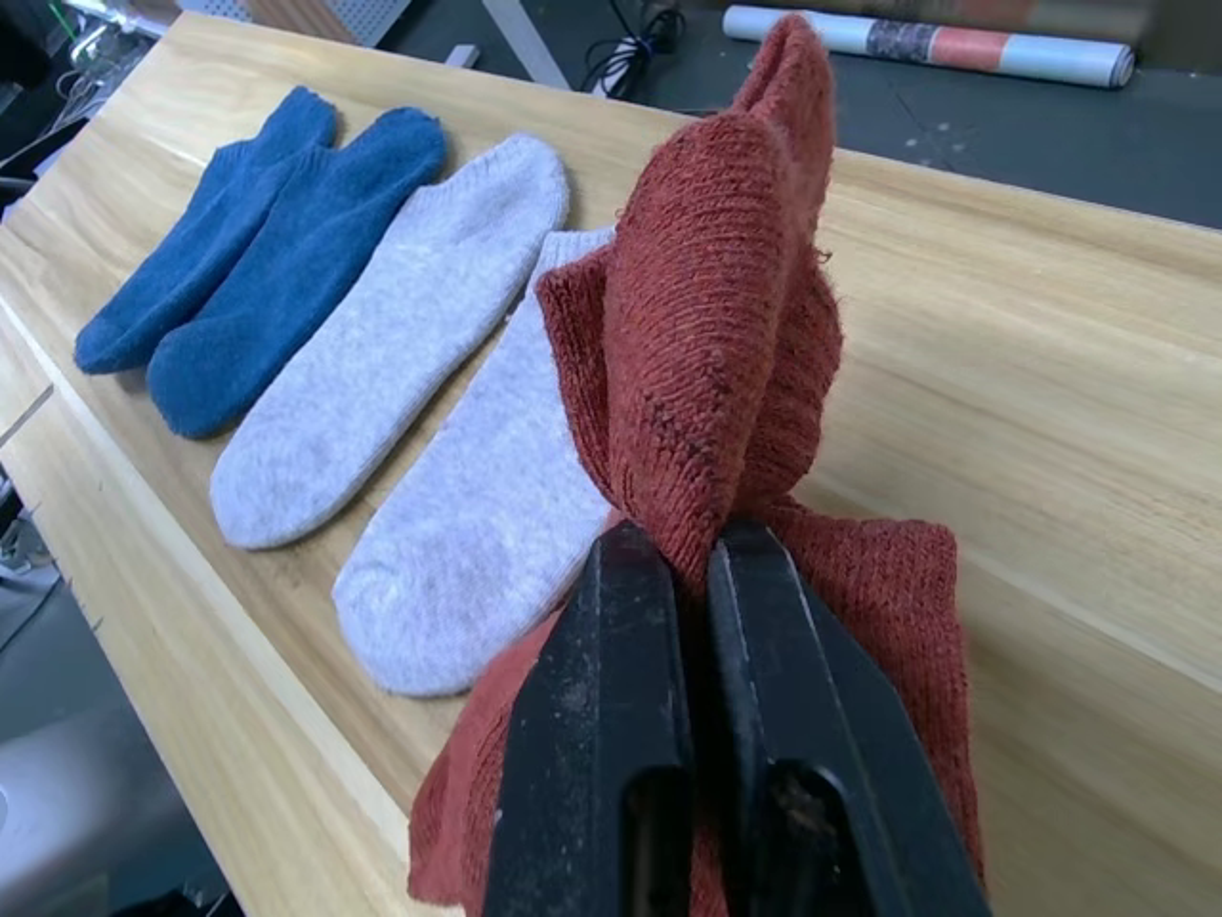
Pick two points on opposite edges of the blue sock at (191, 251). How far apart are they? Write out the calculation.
Physical span ≈ 17.7 cm
Opposite edges: (96, 373), (314, 95)
Apparent span = √((314 − 96)² + (373 − 95)²) = 353 px
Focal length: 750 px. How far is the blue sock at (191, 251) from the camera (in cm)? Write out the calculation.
Distance = focal length × physical span / apparent span = 750 × 17.7 / 353 = 37.6 cm
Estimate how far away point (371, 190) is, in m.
0.329
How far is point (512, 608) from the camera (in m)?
0.212
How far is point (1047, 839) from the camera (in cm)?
14.8
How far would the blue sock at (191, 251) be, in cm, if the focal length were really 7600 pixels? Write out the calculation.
Distance = focal length × physical span / apparent span = 7600 × 17.7 / 353 = 381.1 cm
